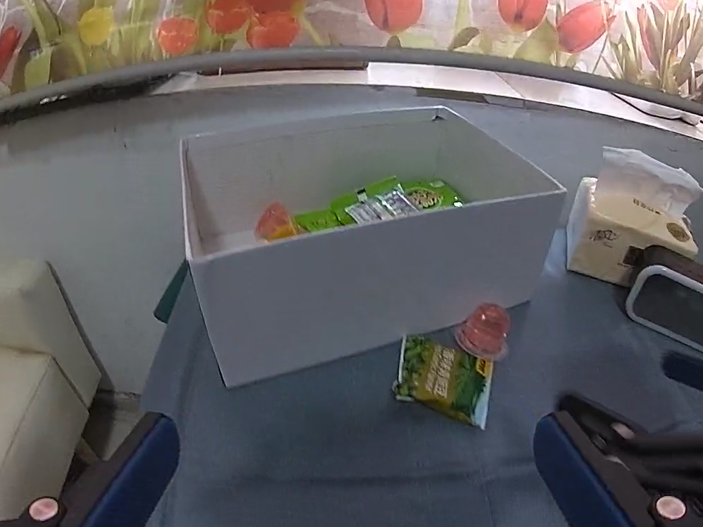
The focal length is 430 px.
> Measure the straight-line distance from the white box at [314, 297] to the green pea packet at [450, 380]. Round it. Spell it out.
eleven centimetres
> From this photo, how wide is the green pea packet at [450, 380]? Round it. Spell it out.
seven centimetres
